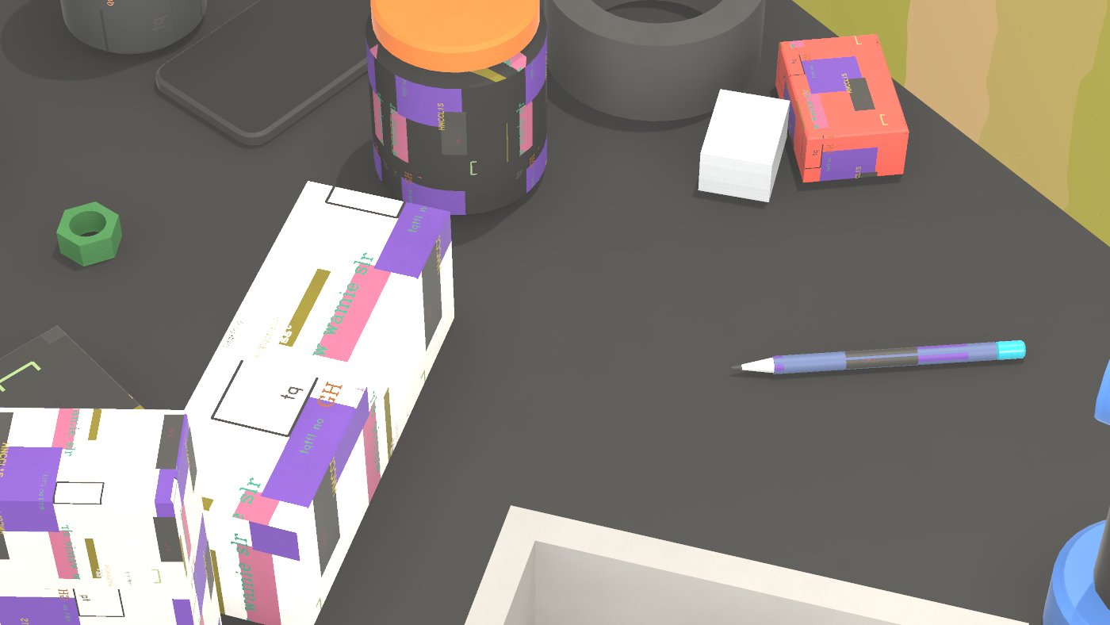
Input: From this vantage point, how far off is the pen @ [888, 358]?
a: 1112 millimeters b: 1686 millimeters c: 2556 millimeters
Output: a
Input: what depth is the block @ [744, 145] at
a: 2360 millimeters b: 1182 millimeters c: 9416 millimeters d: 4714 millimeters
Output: b
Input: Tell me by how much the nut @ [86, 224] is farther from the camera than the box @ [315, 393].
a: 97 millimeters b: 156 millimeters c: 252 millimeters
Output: b
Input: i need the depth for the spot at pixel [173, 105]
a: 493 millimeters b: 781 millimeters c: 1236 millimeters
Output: c
